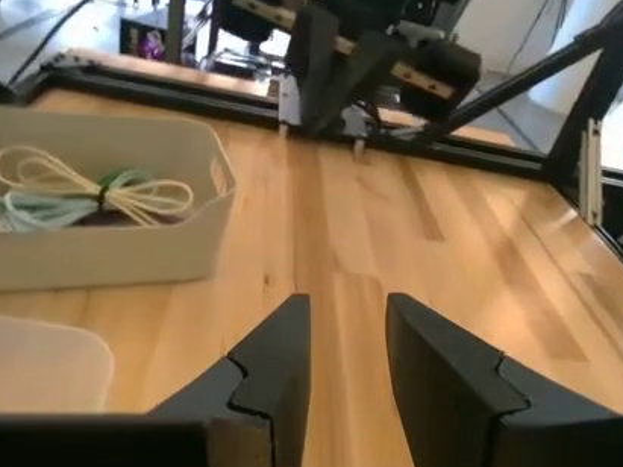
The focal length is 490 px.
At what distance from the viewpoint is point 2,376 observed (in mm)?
289

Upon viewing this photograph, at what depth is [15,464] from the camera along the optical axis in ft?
0.117

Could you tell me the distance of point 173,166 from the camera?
0.458 meters

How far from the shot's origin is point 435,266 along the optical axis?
0.491 metres

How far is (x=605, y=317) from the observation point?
18.90 inches

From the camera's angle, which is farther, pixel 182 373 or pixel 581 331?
pixel 581 331

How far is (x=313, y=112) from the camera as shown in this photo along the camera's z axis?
0.340 meters

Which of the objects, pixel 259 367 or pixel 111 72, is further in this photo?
pixel 111 72

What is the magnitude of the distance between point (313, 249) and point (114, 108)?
1.148 feet

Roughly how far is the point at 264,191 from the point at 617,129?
14.830ft

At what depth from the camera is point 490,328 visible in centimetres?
42.9

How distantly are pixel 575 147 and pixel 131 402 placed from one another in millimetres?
674

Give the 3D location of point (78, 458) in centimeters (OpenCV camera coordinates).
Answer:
(-1.7, 1.6, 3.5)

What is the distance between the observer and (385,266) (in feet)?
1.548

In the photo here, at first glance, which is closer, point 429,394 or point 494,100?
point 429,394

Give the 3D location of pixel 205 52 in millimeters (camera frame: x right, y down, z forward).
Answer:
(-574, -979, 2637)

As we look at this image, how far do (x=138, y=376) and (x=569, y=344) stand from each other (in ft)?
1.180

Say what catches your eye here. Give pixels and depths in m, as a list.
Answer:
- white bin (78, 197): 0.381 m
